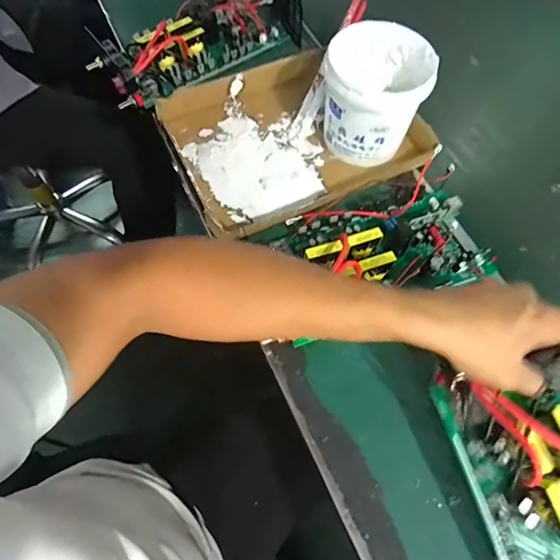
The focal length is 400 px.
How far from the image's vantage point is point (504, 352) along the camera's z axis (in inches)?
11.15

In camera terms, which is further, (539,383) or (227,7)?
(227,7)

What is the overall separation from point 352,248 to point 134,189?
2.534 ft

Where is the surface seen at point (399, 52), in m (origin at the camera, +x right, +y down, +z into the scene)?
(0.143, -0.271, 0.481)

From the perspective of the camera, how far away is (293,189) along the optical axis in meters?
0.52

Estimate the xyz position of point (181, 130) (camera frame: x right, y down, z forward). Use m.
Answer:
(-0.134, -0.205, 0.555)

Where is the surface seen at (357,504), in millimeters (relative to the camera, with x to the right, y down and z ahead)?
(73, 209, 369)

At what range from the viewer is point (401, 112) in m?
0.46

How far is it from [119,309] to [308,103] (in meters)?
0.41

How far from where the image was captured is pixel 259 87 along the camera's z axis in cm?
58.8

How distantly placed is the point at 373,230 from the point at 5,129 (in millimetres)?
784

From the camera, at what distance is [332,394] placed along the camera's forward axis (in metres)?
0.41

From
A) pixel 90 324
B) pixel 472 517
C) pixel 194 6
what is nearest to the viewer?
pixel 90 324

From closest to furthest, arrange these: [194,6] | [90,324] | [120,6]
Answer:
[90,324], [194,6], [120,6]

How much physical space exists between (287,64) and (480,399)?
0.51 metres

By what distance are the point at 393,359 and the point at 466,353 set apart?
5.01 inches

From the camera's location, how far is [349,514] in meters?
0.37

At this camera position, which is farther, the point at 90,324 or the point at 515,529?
the point at 515,529

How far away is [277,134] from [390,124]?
16.1cm

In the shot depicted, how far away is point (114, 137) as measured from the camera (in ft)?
3.14

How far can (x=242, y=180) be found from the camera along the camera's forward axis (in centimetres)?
51.9

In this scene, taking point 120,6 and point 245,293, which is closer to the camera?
point 245,293

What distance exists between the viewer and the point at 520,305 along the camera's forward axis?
0.28 meters
